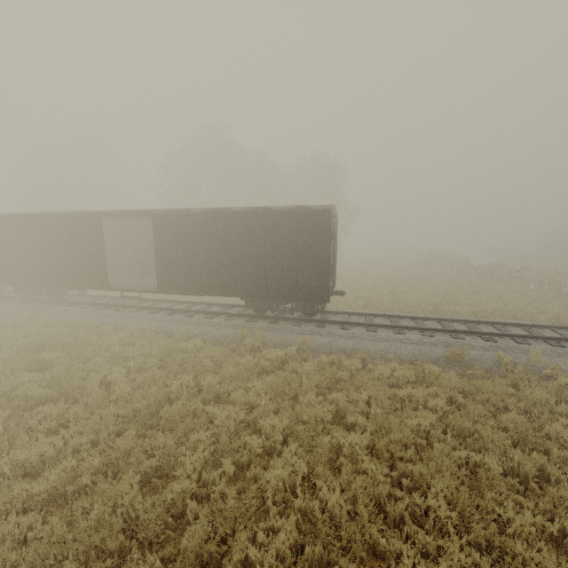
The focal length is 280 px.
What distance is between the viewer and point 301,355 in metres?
10.2

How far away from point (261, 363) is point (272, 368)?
0.39 m

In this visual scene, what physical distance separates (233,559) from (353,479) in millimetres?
2117

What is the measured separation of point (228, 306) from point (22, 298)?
12.4 meters

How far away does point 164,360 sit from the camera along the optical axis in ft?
32.9

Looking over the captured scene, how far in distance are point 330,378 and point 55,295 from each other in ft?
51.8

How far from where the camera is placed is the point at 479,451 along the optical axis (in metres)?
5.73

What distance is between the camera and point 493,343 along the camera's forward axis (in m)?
10.2

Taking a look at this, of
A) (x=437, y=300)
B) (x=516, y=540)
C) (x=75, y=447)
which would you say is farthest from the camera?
(x=437, y=300)

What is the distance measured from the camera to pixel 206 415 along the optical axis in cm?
678

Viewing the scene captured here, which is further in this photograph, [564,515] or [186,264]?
[186,264]

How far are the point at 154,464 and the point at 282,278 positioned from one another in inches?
303

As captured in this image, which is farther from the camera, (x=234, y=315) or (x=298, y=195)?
(x=298, y=195)

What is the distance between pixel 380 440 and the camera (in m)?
5.61

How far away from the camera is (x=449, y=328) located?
36.2 feet

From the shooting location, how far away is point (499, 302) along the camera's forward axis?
54.7ft

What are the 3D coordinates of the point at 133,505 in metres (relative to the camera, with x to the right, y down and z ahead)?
(-2.37, 3.48, 4.47)

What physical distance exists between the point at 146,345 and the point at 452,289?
772 inches

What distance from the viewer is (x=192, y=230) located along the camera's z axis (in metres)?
12.2

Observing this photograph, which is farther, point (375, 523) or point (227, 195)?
point (227, 195)

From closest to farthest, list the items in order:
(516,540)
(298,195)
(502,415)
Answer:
1. (516,540)
2. (502,415)
3. (298,195)
